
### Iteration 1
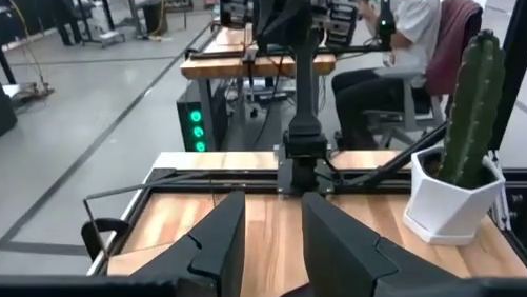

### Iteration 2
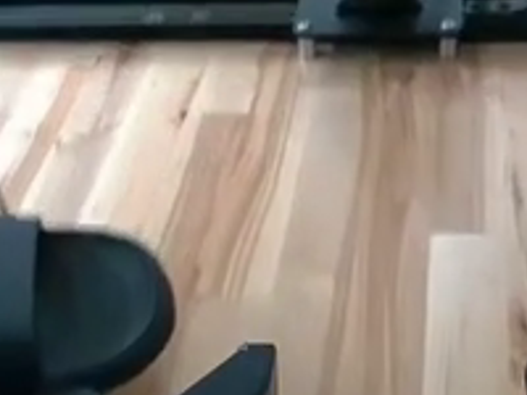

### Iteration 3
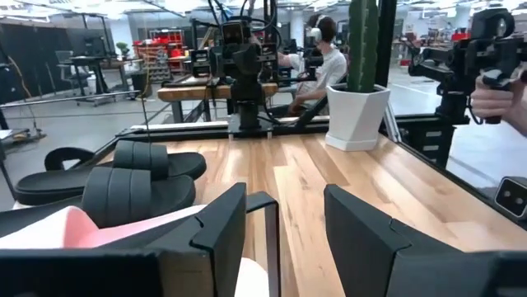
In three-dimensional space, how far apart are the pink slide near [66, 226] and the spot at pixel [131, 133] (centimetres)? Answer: 61 cm
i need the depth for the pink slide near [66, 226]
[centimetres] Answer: 22 cm
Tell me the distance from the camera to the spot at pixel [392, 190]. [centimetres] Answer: 46 cm
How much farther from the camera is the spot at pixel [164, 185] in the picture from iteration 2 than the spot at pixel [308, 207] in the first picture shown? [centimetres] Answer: 48 cm
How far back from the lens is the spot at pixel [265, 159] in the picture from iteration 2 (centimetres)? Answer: 58 cm
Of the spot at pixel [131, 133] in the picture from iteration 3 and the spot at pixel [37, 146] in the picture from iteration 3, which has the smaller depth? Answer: the spot at pixel [131, 133] in the picture from iteration 3
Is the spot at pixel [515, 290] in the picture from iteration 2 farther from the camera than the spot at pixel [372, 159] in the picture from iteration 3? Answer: nope
